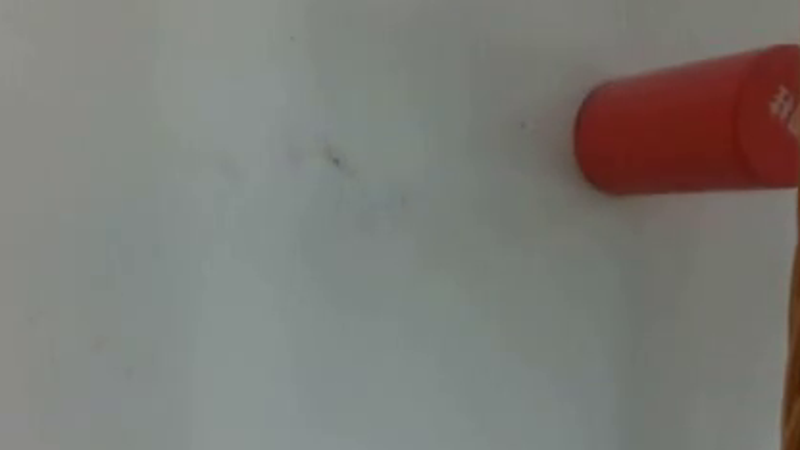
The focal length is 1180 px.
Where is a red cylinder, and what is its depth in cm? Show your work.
Pixel: (689, 124)
Edge pixels: (685, 65), (692, 190)
Size in pixels = sqrt((692 - 685)^2 + (190 - 65)^2) = 125 px
Physical size ≈ 2.7 cm
Distance from the camera = focal length * physical size / size in pixels = 1180 * 2.7 / 125 = 25.5 cm
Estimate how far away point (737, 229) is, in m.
0.31
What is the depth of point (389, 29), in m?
0.26
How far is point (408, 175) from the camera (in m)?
0.27
